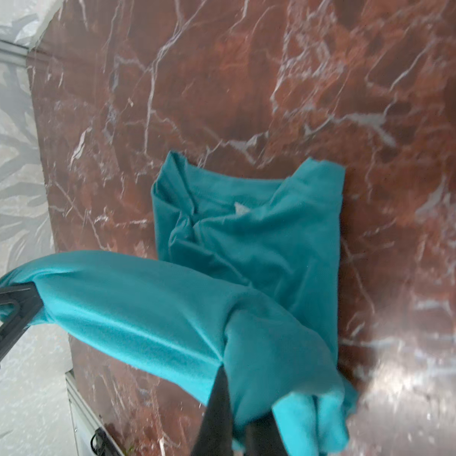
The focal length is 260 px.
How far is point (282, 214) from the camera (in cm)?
16.5
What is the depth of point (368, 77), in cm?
13.3
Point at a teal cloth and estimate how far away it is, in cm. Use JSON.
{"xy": [250, 269], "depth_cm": 19.2}
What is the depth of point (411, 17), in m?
0.119
